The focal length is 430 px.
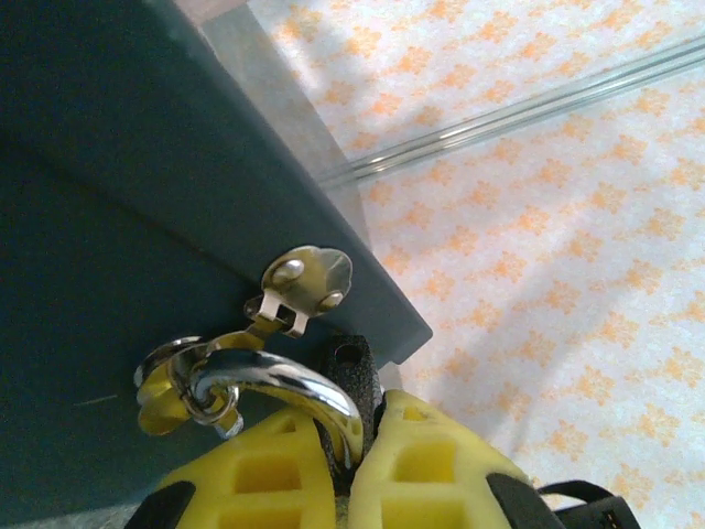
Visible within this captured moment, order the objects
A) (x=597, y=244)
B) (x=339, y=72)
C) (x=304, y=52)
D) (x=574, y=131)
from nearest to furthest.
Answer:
(x=304, y=52), (x=339, y=72), (x=597, y=244), (x=574, y=131)

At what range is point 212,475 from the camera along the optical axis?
64mm

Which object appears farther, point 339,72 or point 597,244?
point 597,244

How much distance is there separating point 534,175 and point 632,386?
1.235ft

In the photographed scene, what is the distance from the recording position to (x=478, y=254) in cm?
76.7

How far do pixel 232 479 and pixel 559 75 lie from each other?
2.798ft

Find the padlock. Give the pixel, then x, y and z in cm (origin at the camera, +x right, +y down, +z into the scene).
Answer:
[289,380], at (-0.9, 1.8, 6.8)

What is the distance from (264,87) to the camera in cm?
45.7

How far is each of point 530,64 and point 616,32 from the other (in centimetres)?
13.1

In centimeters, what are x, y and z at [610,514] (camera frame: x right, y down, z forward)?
(13.3, 12.5, 21.6)

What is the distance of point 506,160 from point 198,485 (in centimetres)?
82.9

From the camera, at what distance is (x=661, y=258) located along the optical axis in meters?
0.677

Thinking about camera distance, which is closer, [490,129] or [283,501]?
[283,501]

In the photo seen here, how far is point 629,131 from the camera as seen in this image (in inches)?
29.18

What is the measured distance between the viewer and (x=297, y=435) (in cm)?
7.6

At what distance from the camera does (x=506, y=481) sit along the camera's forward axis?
61 millimetres

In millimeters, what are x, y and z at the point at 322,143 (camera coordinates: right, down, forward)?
(-37, -180, 640)

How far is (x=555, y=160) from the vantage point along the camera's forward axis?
768 mm
